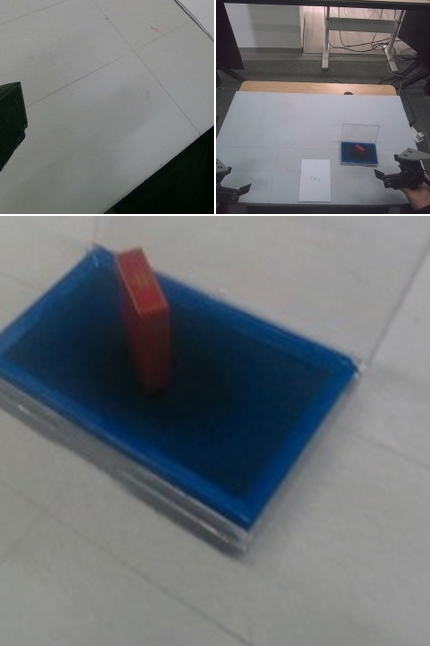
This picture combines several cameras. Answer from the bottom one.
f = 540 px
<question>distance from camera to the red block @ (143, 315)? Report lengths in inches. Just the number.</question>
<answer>6.8</answer>
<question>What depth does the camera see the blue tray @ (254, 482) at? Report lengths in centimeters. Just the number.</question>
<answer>18.9</answer>
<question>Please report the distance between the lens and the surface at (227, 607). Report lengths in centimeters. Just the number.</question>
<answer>17.9</answer>
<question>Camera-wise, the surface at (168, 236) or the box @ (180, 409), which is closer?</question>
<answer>box @ (180, 409)</answer>
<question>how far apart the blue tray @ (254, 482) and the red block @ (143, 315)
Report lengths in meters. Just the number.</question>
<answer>0.068</answer>
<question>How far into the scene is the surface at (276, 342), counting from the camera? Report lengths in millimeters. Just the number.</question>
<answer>223</answer>
